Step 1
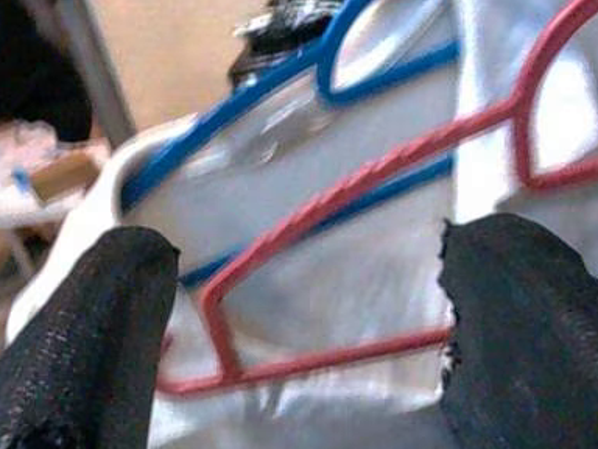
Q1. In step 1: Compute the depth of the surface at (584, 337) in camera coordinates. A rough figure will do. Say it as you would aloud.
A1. Seven centimetres

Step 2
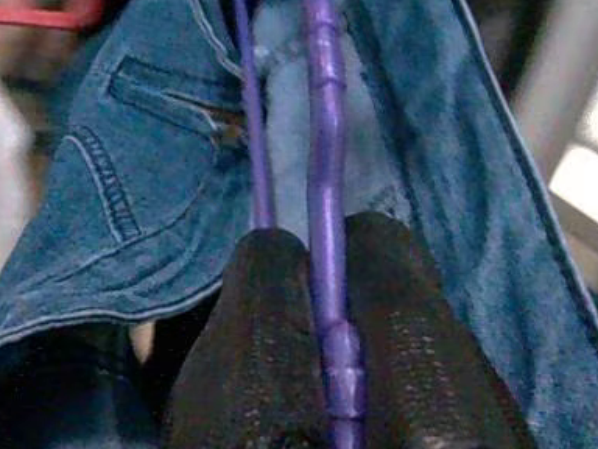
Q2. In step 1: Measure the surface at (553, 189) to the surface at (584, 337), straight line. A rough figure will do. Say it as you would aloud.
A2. Eighteen centimetres

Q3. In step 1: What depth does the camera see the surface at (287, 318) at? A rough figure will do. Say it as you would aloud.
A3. Twenty-nine centimetres

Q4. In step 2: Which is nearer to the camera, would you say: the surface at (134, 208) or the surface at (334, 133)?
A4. The surface at (334, 133)

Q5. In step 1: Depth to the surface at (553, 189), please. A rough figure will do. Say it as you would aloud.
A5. Twenty-four centimetres

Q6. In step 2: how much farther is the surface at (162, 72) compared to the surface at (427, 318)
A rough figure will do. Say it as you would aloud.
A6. Twelve centimetres

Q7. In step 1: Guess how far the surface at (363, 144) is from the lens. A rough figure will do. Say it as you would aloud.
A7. Twenty-six centimetres

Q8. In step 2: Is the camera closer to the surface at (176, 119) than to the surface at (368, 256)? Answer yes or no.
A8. No

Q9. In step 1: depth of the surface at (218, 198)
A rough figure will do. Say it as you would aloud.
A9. Twenty-six centimetres

